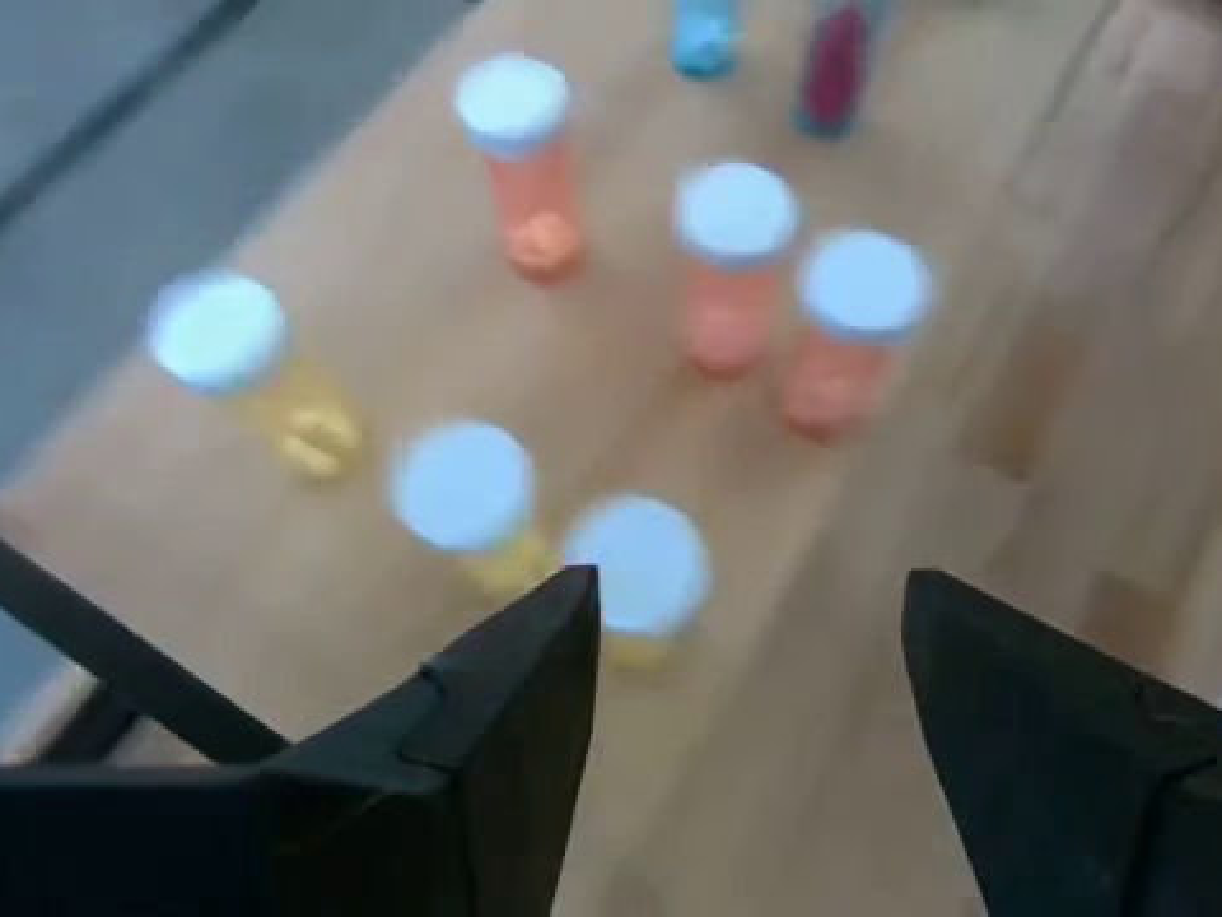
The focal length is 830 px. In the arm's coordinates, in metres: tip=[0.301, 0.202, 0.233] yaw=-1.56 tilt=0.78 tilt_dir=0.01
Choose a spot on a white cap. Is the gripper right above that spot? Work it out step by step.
White cap: at (464, 472)
Where the gripper would land: (722, 766)
Error right in the image ≈ -0.057 m
Error up in the image ≈ 0.039 m
Image right, in the arm's axes = (cos(yaw), sin(yaw)) = (cos(-1.56), sin(-1.56)) = (0.011, -1.000)
Image up, in the arm's axes = (-sin(yaw), cos(yaw)) = (1.000, 0.011)
Move = error right · image right + error up · image up = -0.057 · (0.011, -1.000) + 0.039 · (1.000, 0.011) = (0.038, 0.057) m
Target = tip + move = (0.301, 0.202) + (0.038, 0.057) = (0.339, 0.259) m
Length of the move = √(0.038² + 0.057²) = 0.069 m
Lined up (within 0.02 m)? 0.069 ≥ 0.02, so no
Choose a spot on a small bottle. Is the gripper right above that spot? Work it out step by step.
Small bottle: at (515, 87)
Where the gripper would land: (722, 766)
Error right in the image ≈ -0.054 m
Error up in the image ≈ 0.137 m
Image right, in the arm's axes = (cos(yaw), sin(yaw)) = (cos(-1.56), sin(-1.56)) = (0.011, -1.000)
Image up, in the arm's axes = (-sin(yaw), cos(yaw)) = (1.000, 0.011)
Move = error right · image right + error up · image up = -0.054 · (0.011, -1.000) + 0.137 · (1.000, 0.011) = (0.136, 0.056) m
Target = tip + move = (0.301, 0.202) + (0.136, 0.056) = (0.437, 0.258) m
Length of the move = √(0.136² + 0.056²) = 0.147 m
Lined up (within 0.02 m)? 0.147 ≥ 0.02, so no
